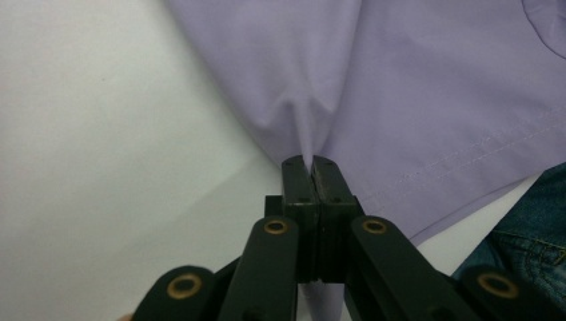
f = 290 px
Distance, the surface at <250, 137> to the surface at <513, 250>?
8.3 inches

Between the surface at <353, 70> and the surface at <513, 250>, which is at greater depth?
The surface at <513, 250>

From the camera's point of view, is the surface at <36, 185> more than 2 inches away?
Yes

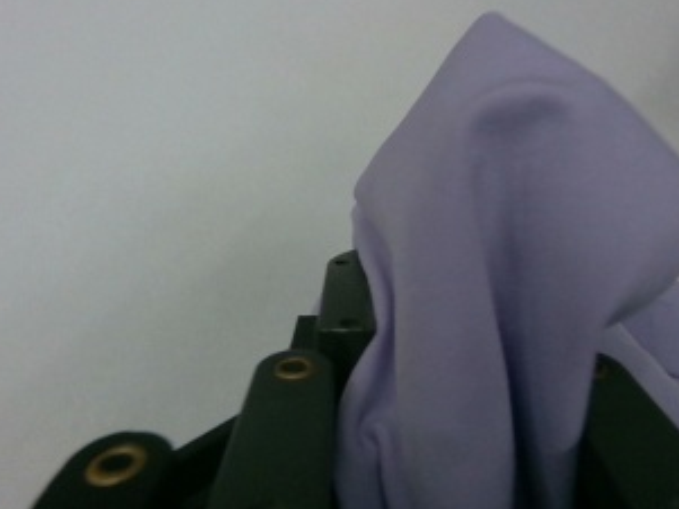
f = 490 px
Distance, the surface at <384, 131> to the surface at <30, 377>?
5.3 inches

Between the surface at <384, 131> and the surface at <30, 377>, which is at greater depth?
The surface at <384, 131>

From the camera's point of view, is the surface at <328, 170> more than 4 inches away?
Yes

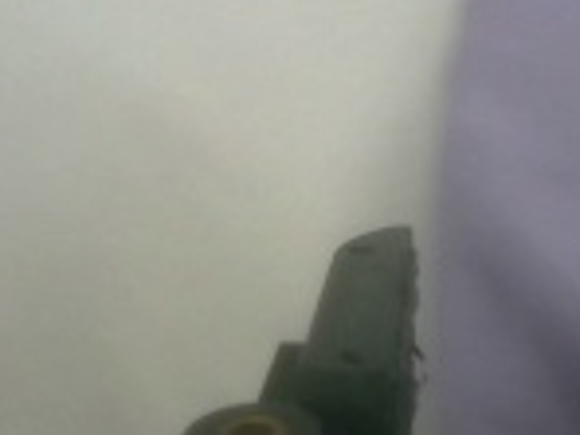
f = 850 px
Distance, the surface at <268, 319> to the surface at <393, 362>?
5.1 inches

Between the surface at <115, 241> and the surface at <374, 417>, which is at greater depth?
The surface at <115, 241>

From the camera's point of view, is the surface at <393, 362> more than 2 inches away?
Yes

